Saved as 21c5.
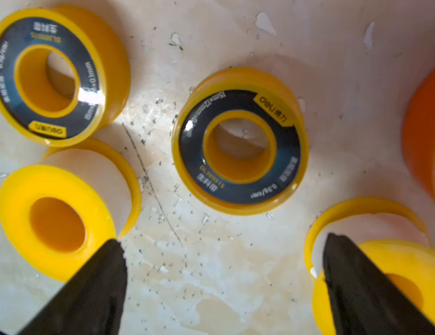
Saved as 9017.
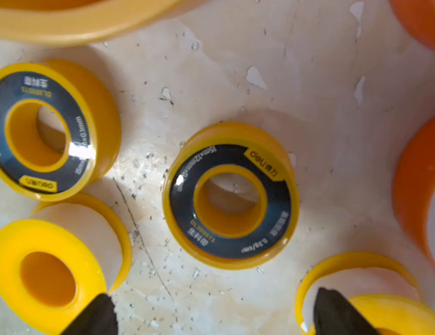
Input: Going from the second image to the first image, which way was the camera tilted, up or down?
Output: down
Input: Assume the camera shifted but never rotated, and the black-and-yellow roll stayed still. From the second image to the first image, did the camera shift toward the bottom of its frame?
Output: yes
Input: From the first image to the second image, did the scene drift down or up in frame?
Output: down
